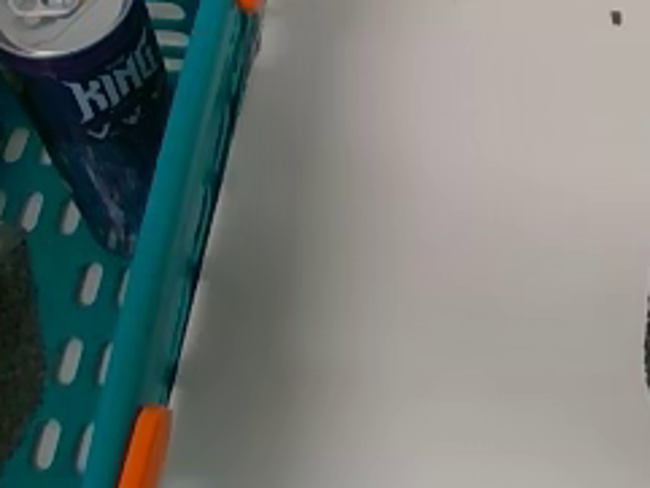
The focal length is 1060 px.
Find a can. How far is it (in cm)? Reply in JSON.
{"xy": [66, 12], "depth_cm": 37.2}
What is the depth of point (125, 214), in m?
0.450
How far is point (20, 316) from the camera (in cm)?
11.1
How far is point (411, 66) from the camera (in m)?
0.374
